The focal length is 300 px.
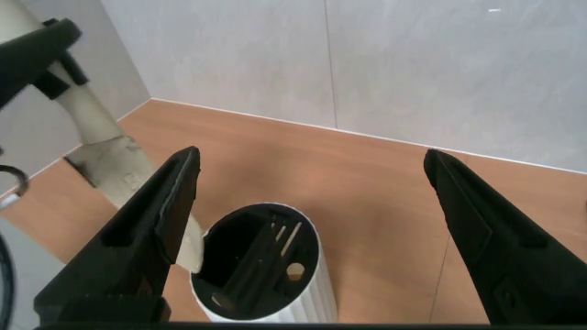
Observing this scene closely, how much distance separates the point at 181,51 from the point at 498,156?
910mm

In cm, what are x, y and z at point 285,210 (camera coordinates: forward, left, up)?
(36.8, 0.9, -5.6)

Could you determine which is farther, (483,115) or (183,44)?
(183,44)

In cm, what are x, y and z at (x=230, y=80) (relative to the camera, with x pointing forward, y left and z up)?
(91.2, 18.9, 25.9)

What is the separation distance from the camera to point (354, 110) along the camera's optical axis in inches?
29.52

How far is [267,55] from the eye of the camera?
0.773 meters

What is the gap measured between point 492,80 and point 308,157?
1.361 feet

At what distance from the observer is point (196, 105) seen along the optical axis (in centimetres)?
108.3

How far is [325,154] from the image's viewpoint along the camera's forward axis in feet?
2.475

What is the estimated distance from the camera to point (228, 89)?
94.8cm

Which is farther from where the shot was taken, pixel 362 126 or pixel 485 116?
pixel 362 126

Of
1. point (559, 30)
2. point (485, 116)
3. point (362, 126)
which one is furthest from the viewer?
point (362, 126)

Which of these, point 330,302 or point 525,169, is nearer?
point 330,302

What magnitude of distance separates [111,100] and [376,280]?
1.029 metres

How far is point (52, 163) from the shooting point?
3.081 ft

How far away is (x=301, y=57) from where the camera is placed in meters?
0.721

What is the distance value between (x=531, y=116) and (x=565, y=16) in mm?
176

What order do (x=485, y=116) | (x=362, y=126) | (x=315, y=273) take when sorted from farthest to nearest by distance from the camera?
1. (x=362, y=126)
2. (x=485, y=116)
3. (x=315, y=273)

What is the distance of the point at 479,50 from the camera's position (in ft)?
1.696

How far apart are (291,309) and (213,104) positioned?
873 millimetres

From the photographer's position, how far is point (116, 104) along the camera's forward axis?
3.443 ft

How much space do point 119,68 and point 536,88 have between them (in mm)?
1159

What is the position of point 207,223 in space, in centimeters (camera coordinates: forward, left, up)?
(64.3, 18.3, -12.5)
